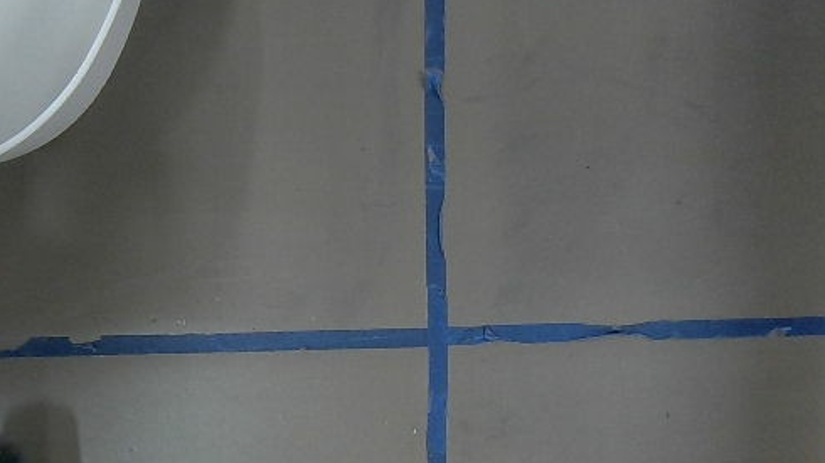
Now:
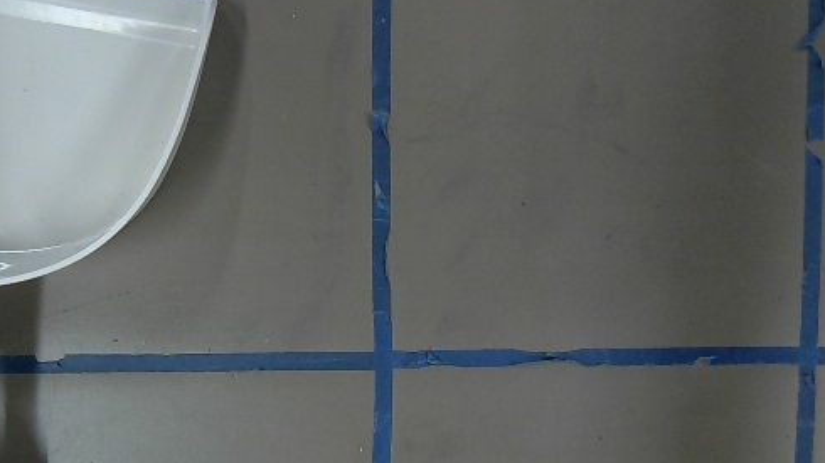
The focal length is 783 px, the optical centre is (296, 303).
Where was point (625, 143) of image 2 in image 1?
[698, 100]
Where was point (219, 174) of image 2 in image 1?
[261, 140]
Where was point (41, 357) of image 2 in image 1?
[75, 339]
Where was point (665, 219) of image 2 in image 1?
[740, 182]
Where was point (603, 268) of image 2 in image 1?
[673, 235]
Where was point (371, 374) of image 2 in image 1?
[425, 352]
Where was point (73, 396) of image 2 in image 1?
[109, 379]
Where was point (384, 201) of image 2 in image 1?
[438, 166]
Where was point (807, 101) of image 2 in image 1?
out of view
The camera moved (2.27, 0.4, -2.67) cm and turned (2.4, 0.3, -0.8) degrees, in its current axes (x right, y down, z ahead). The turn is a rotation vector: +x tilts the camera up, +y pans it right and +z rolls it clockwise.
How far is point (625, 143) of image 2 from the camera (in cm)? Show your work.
Match in image 1: (698, 100)
Lens distortion: small
With the camera's turn undone = (698, 100) rotated by (-2.4, -0.3, 0.8) degrees = (691, 141)
Shift in x = 691 - 625 = 66 px
Pixels from centre = 691 - 296 = 395 px
Depth = (focal length * move right - pixels from centre * move ahead) / shift = (783 * 2.27 - 395 * (-2.67)) / 66 = (1777.41 - (-1054.65)) / 66 = 2832.06 / 66 = 42.9 cm
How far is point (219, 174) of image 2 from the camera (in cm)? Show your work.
Match in image 1: (261, 140)
Lens distortion: small
With the camera's turn undone = (261, 140) rotated by (-2.4, -0.3, 0.8) degrees = (259, 173)
Shift in x = 259 - 219 = 40 px
Pixels from centre = 259 - 296 = -37 px
Depth = (focal length * move right - pixels from centre * move ahead) / shift = (783 * 2.27 - (-37) * (-2.67)) / 40 = (1777.41 - 98.79) / 40 = 1678.62 / 40 = 42.0 cm
